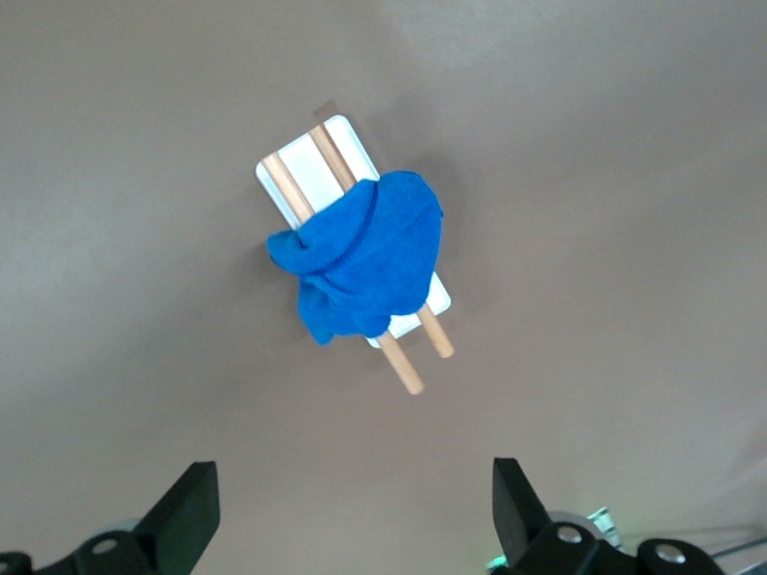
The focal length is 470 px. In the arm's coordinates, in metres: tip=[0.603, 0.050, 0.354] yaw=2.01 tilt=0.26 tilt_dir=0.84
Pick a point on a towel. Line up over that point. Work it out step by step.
Towel: at (366, 255)
Going straight down, the gripper lands at: (344, 283)
Error right in the picture ≈ 0.018 m
Error up in the picture ≈ 0.021 m
Picture right, in the arm's axes = (cos(yaw), sin(yaw)) = (cos(2.01), sin(2.01)) = (-0.425, 0.905)
Picture up, in the arm's axes = (-sin(yaw), cos(yaw)) = (-0.905, -0.425)
Move = error right * picture right + error up * picture up = 0.018 * (-0.425, 0.905) + 0.021 * (-0.905, -0.425) = (-0.027, 0.007) m
Goal = tip + move = (0.603, 0.050) + (-0.027, 0.007) = (0.576, 0.057) m
Length of the move = sqrt((-0.027)^2 + 0.007^2) = 0.028 m
Already lined up (within 0.02 m)? 0.028 >= 0.02, so no
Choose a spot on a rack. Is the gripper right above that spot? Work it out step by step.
Rack: at (348, 139)
Going straight down, the gripper lands at: (344, 283)
Error right in the picture ≈ 0.011 m
Error up in the picture ≈ 0.109 m
Picture right, in the arm's axes = (cos(yaw), sin(yaw)) = (cos(2.01), sin(2.01)) = (-0.425, 0.905)
Picture up, in the arm's axes = (-sin(yaw), cos(yaw)) = (-0.905, -0.425)
Move = error right * picture right + error up * picture up = 0.011 * (-0.425, 0.905) + 0.109 * (-0.905, -0.425) = (-0.103, -0.036) m
Goal = tip + move = (0.603, 0.050) + (-0.103, -0.036) = (0.500, 0.014) m
Length of the move = sqrt((-0.103)^2 + (-0.036)^2) = 0.109 m
Lined up (within 0.02 m)? 0.109 >= 0.02, so no
